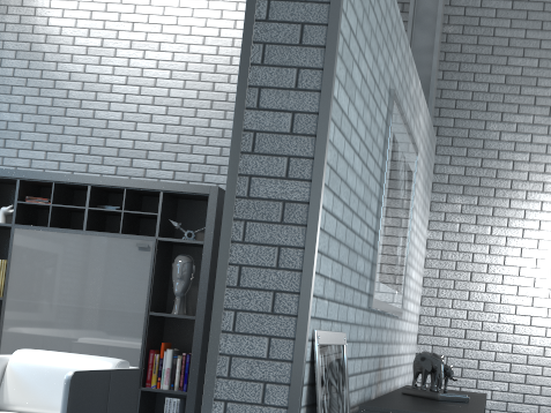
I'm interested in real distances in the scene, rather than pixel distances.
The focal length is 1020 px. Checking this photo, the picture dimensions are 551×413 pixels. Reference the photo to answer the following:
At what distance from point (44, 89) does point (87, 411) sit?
3.91 m

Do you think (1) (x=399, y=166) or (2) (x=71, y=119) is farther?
(2) (x=71, y=119)

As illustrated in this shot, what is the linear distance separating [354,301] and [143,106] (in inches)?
175

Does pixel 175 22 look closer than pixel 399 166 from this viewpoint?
No

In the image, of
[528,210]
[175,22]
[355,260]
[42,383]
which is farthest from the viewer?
[175,22]

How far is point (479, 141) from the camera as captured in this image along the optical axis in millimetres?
7652

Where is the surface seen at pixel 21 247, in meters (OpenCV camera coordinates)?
(-1.84, 0.31, 7.68)

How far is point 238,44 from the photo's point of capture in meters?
8.16

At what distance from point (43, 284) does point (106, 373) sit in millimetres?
2373

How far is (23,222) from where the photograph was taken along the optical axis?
7860mm

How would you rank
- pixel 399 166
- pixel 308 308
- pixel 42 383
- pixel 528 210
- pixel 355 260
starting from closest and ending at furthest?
1. pixel 308 308
2. pixel 355 260
3. pixel 399 166
4. pixel 42 383
5. pixel 528 210

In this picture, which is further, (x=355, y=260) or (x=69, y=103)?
(x=69, y=103)

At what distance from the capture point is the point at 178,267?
7.49 meters

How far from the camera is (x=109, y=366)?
567 centimetres

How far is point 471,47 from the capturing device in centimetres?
776

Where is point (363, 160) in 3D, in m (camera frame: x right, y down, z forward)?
(0.35, -0.18, 4.10)

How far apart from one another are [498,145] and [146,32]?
2.91m

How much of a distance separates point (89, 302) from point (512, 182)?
10.6ft

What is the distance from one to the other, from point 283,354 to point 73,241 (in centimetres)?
464

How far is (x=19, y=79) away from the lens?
851 cm

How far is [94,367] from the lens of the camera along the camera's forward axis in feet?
18.6

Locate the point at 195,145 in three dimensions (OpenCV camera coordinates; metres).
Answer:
(-0.61, -0.47, 8.12)

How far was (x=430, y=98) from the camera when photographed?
24.5ft
